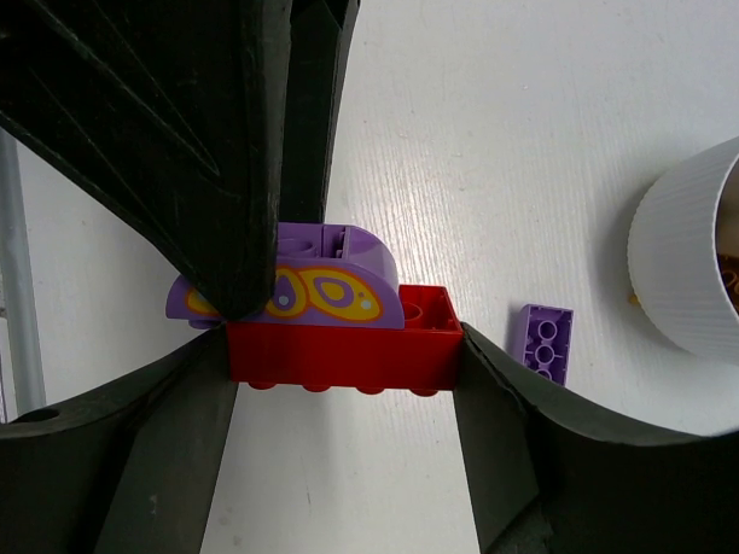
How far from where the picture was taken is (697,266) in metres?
0.259

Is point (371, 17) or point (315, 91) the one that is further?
point (371, 17)

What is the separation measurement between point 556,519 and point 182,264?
3.56 inches

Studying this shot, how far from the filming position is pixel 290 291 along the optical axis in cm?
12.2

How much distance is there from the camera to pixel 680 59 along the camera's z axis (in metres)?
0.358

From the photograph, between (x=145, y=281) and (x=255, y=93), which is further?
(x=145, y=281)

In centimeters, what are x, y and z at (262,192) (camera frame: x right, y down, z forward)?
(-2.3, -1.8, 10.3)

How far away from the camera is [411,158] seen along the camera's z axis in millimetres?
332

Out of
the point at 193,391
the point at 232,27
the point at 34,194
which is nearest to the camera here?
the point at 232,27

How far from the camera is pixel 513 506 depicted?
8.5 centimetres

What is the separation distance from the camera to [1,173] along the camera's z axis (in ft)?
0.999

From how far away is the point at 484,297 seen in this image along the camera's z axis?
13.01 inches

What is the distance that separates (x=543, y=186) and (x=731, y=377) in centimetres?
19.8

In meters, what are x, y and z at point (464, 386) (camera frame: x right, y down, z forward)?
(0.025, 0.029, 0.126)

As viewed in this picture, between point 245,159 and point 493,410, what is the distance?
0.073 meters

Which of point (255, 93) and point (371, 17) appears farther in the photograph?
point (371, 17)

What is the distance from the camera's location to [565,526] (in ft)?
0.217

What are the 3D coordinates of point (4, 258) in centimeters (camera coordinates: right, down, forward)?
(-23.7, -1.2, 30.2)

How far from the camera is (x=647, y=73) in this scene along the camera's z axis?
355mm

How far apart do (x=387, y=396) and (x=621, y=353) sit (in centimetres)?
17.2

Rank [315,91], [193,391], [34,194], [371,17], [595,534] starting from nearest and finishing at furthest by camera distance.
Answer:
[595,534], [193,391], [315,91], [34,194], [371,17]

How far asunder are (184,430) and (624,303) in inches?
12.98

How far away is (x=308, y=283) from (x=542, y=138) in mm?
282
